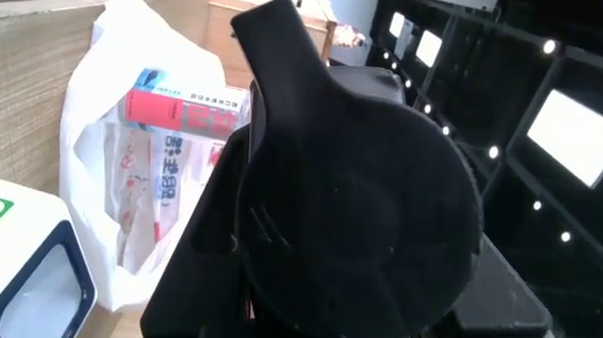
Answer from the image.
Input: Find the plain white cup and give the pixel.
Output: not visible
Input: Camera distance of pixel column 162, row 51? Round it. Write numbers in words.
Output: thirty-three centimetres
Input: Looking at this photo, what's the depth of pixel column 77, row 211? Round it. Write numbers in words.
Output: twenty-nine centimetres
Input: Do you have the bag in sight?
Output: yes
